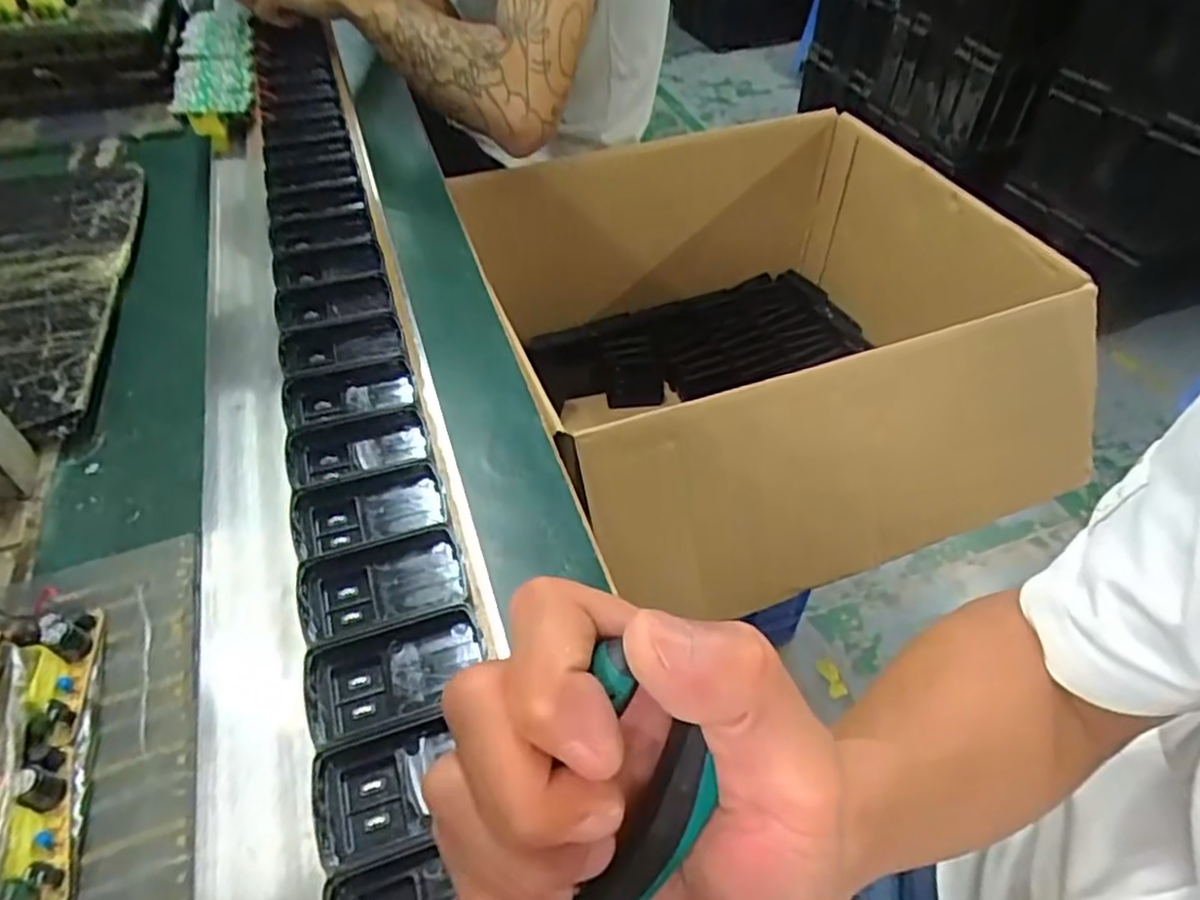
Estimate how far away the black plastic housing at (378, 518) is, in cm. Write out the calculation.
Endpoints: (291, 529), (440, 490)
Real size ≈ 7.5 cm
Size in the image = √((440 - 291)² + (529 - 490)²) = 154 px
Focal length ≈ 700 px
Distance = focal length · real size / size in the image = 700 · 7.5 / 154 = 34.1 cm
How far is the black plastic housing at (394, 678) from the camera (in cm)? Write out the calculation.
Endpoints: (305, 704), (483, 651)
Real size ≈ 7.6 cm
Size in the image = √((483 - 305)² + (704 - 651)²) = 186 px
Distance = focal length · real size / size in the image = 700 · 7.6 / 186 = 28.6 cm
